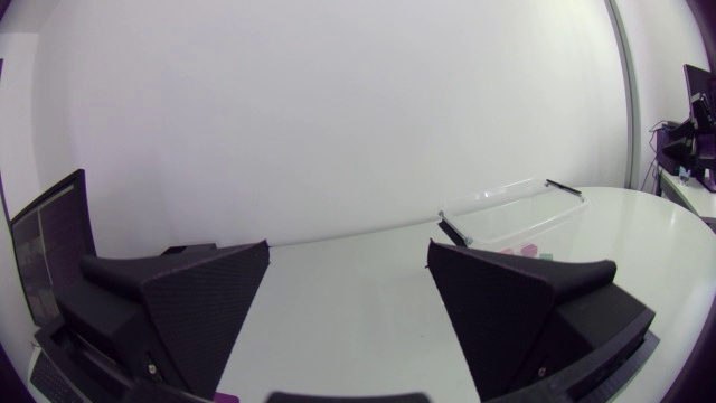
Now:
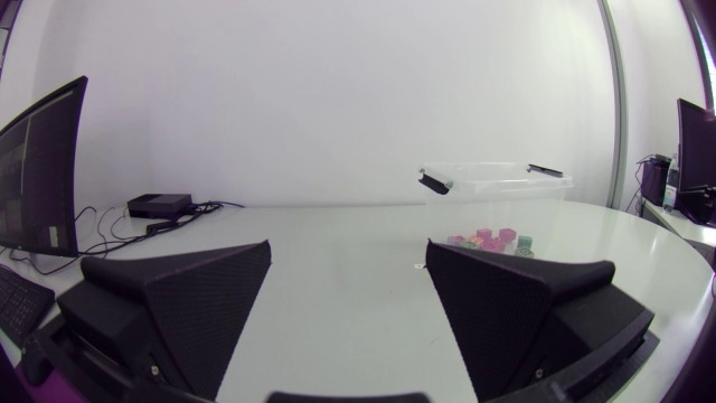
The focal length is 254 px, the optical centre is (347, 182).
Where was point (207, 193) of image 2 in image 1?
[230, 238]
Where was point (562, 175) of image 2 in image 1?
[580, 194]
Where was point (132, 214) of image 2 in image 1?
hidden
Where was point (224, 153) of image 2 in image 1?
[239, 200]
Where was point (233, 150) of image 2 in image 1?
[247, 195]
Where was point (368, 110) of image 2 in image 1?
[375, 134]
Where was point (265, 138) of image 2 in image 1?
[277, 179]
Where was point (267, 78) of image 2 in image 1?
[266, 118]
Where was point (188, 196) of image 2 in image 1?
[213, 245]
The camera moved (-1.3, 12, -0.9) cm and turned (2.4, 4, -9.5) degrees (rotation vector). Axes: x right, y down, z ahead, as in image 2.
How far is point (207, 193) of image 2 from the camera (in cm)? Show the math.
Same point in image 1: (230, 238)
Lens distortion: too large to triangulate
Depth ≈ 79.5 cm
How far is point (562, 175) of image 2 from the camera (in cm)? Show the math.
Same point in image 1: (580, 194)
Lens distortion: too large to triangulate
Depth ≈ 36.7 cm
